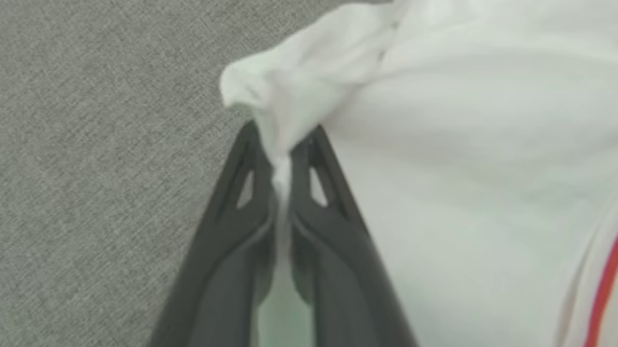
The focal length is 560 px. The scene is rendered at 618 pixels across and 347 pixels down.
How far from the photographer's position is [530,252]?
0.517 ft

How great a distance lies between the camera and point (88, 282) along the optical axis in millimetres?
187

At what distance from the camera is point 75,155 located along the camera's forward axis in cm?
19.6

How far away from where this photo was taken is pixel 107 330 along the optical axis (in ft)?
0.601

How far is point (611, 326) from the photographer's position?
157 millimetres

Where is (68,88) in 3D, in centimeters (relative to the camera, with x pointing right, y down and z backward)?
(-9.1, -3.2, -20.2)

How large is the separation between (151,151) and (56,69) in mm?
57

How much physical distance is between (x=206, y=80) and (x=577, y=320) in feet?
0.428

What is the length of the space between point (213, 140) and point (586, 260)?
11.4cm

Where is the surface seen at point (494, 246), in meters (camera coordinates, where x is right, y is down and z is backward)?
(0.049, 0.019, -0.155)

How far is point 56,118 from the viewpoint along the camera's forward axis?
0.658 feet

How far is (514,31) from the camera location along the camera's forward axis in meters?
0.155

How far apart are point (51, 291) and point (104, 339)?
0.026 meters

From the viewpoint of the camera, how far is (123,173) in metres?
0.190

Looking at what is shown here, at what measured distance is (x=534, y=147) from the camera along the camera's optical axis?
0.155m

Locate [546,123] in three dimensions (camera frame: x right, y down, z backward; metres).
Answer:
(0.063, -0.014, -0.154)
